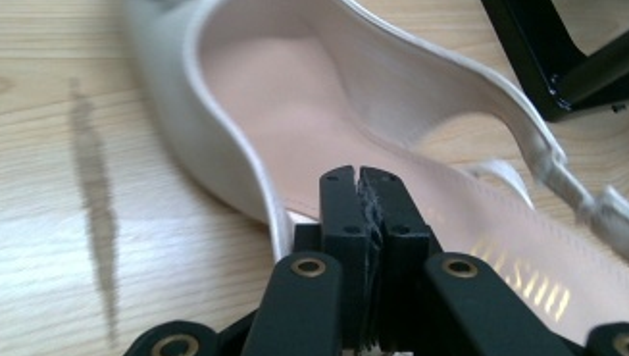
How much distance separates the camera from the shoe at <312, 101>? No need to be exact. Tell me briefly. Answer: About 0.18 m.
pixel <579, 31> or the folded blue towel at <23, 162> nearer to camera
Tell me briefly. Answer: I'd need a view that shows the folded blue towel, and this one doesn't.
